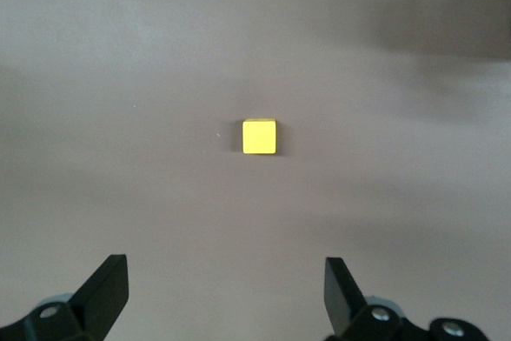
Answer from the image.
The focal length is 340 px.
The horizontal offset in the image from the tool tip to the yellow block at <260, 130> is 2.7 cm to the right.
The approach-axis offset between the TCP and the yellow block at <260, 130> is 35.5 cm.
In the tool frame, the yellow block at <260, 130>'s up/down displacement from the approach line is 3.7 cm up.
